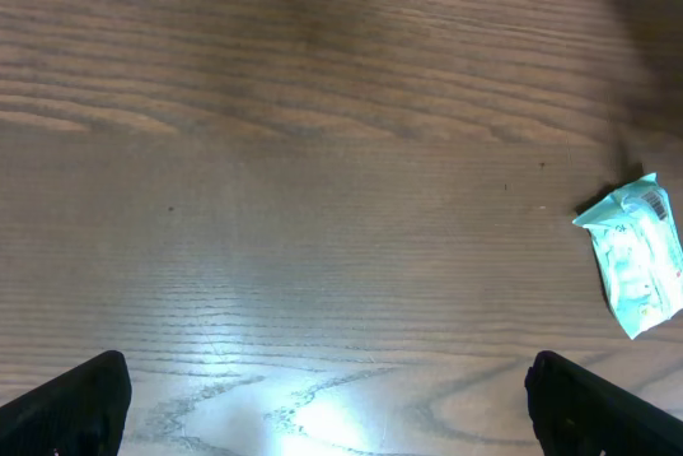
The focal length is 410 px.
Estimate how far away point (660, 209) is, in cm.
32.4
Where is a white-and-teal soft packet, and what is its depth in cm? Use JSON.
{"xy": [628, 222], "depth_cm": 32.9}
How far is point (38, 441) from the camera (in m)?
0.071
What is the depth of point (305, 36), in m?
0.307
